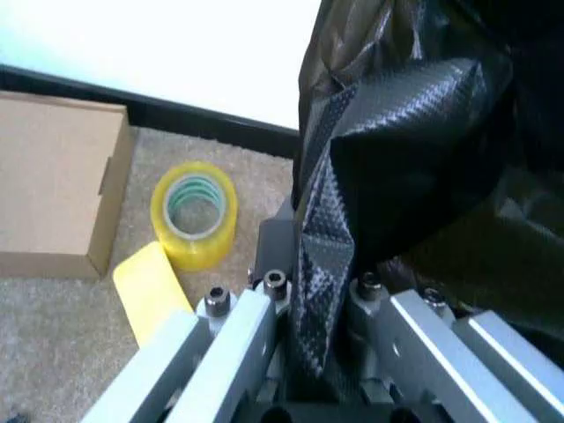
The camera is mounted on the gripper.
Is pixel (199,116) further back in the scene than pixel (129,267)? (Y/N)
Y.
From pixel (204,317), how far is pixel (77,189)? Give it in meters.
0.378 m.
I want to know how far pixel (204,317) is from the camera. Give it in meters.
0.085 m.
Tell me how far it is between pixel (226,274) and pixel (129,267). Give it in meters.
0.129 m.
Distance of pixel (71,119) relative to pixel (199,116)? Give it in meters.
0.183 m.
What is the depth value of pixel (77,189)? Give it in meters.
0.370 m.
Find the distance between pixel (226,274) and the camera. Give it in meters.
0.422 m.
